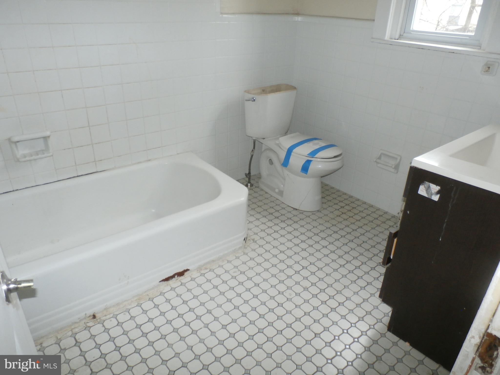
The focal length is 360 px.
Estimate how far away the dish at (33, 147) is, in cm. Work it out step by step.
Opposite edges: (9, 141), (50, 134)
True span ≈ 21.9 cm
Span in the image = √((50 - 9)² + (141 - 134)²) = 42 px
Depth = focal length × true span / span in the image = 360 × 21.9 / 42 = 187.7 cm
